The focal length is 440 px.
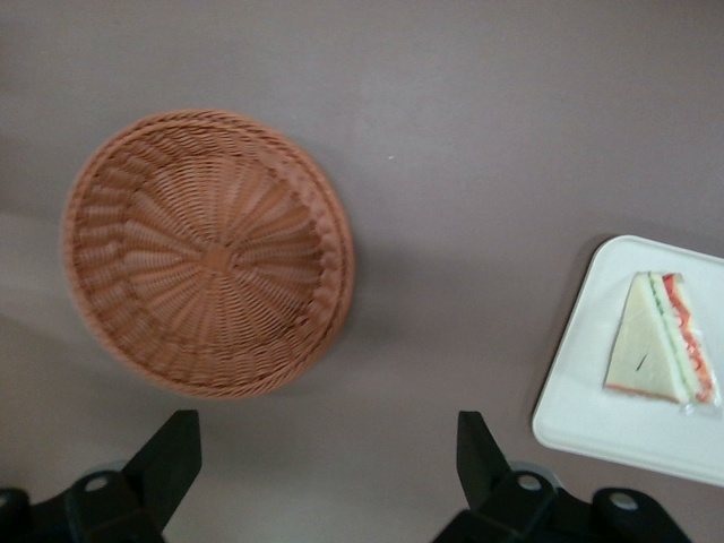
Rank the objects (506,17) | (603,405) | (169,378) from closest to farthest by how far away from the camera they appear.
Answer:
1. (506,17)
2. (169,378)
3. (603,405)

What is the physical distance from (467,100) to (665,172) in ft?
0.74

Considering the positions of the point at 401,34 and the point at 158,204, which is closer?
the point at 401,34

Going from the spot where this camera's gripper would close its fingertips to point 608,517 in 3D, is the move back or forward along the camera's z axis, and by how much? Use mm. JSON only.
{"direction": "back", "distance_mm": 72}

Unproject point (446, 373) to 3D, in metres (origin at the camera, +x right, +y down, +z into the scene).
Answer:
(0.095, 0.114, 0.516)

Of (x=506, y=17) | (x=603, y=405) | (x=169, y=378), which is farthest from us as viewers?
(x=603, y=405)

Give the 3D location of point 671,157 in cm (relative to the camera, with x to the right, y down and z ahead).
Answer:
(32.3, -12.6, 45.9)

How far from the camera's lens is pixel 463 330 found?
1.653 ft

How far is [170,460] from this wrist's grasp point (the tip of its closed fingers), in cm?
5.8

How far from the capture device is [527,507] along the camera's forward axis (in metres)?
0.10

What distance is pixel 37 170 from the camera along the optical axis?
46.6 centimetres

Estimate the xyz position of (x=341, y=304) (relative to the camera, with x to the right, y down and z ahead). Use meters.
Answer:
(-0.024, 0.028, 0.448)

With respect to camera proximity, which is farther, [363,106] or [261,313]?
[261,313]

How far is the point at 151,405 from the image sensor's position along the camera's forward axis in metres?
0.53

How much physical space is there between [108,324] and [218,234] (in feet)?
0.49

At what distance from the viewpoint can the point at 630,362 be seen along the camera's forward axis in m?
0.47

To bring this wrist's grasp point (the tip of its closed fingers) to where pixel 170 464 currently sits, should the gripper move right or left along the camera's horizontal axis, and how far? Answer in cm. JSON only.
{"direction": "left", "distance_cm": 4.4}

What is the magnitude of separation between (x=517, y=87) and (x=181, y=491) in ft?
1.50

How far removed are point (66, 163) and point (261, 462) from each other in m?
0.41

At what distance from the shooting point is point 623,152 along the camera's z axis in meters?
0.46

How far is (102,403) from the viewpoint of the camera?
0.53 metres

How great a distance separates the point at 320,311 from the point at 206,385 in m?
0.15

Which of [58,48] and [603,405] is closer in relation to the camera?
[58,48]

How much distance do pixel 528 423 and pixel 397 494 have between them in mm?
187

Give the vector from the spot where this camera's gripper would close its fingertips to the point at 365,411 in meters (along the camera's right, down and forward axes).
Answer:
(0.013, 0.109, 0.365)

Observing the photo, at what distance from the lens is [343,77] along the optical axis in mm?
443

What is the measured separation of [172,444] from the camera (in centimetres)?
12.7
